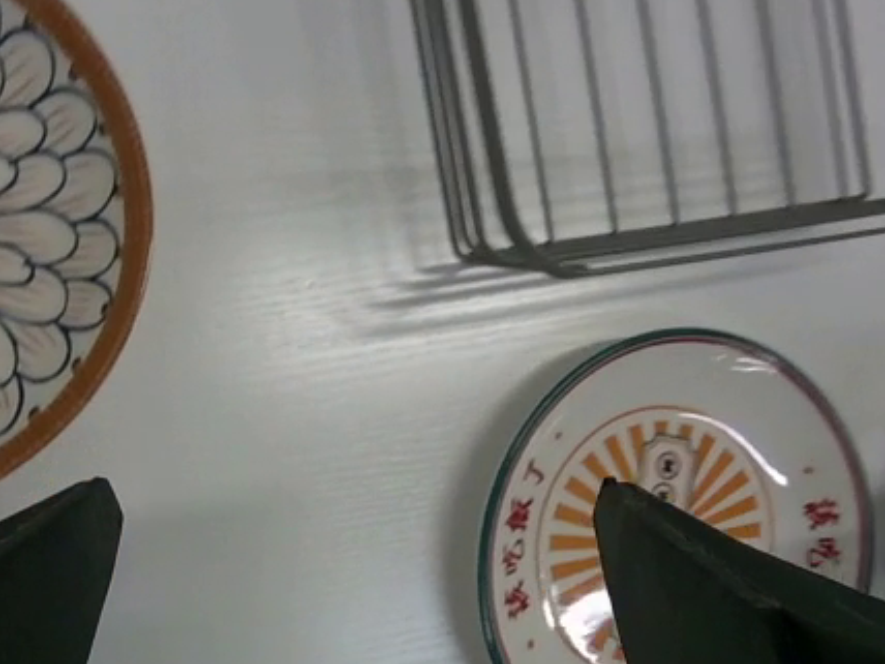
Query: Based on the image, should the gripper go right or left to steer clear of the plate at (704, 416)?
Result: left
Query: Is the rack at (673, 79) past the 20 cm mark from the gripper's fingertips when measured in a straight line? (yes/no)
Result: yes
Query: To drag the plate at (704, 416) across to the rack at (673, 79), does it go up or down in the image?
Result: up
Query: If the gripper travels 30 cm the way it's pointing, do its fingertips pass the point level with the plate at (704, 416)? (yes/no)
Result: yes
